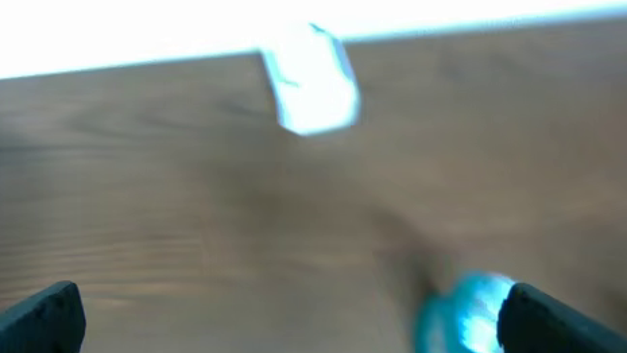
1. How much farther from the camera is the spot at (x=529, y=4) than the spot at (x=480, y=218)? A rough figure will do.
15 cm
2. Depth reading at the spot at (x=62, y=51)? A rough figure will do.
59 cm
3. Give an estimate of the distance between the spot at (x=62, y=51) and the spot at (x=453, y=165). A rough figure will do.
56 cm
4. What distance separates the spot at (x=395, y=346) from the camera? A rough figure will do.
47 cm
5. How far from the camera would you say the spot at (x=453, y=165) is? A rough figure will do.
60 cm
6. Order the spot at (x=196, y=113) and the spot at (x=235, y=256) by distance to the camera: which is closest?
the spot at (x=235, y=256)
